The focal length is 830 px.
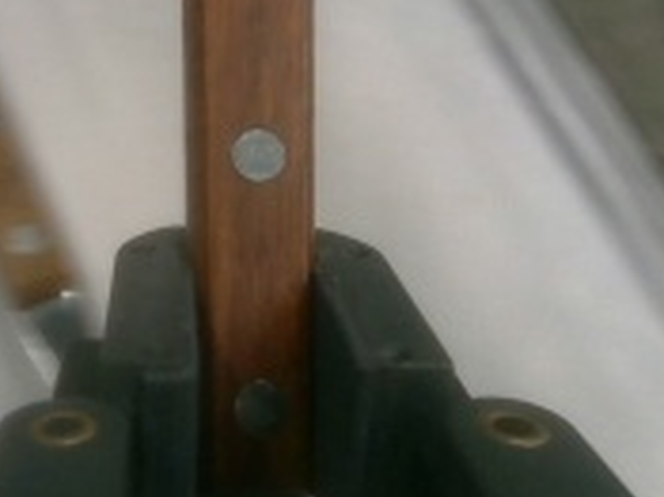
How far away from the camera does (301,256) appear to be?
0.301 feet

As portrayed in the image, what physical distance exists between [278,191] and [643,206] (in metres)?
0.152

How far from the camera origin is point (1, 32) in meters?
0.175

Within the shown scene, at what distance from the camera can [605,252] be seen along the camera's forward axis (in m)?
0.209

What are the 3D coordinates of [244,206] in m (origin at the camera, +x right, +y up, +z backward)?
(-0.010, 0.005, -0.089)

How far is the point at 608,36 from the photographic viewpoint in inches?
8.83

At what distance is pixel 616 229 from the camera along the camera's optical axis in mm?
214

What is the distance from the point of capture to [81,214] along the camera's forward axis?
6.44 inches

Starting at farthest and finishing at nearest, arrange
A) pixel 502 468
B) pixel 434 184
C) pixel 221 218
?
pixel 434 184 > pixel 221 218 > pixel 502 468

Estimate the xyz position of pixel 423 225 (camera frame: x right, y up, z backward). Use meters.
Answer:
(0.019, 0.005, -0.194)

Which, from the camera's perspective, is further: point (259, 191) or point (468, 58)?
point (468, 58)

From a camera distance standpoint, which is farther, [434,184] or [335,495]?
[434,184]

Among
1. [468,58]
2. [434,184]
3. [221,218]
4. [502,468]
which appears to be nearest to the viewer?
[502,468]

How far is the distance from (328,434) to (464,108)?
5.63 inches

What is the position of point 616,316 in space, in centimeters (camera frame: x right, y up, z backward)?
(6.3, -1.5, -20.2)

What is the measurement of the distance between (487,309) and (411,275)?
0.72 inches

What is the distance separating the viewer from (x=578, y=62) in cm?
23.3

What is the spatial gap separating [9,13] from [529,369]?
0.140m

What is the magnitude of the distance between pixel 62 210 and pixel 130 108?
0.031 metres

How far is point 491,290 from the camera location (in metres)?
0.193

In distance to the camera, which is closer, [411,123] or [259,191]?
[259,191]

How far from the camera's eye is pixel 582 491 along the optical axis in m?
0.067

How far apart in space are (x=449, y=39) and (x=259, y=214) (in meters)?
0.147
